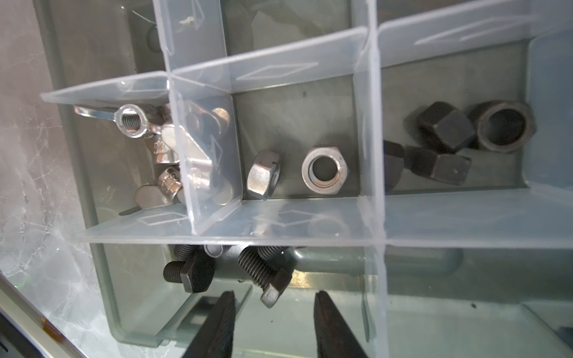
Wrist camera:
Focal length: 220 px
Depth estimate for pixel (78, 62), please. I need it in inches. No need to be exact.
4
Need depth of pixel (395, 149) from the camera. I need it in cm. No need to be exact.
11
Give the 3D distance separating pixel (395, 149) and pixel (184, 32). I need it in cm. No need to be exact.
11
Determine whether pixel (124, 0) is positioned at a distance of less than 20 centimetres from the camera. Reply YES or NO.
YES.
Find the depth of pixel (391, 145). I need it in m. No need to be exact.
0.11
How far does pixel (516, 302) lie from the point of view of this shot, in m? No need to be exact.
0.12
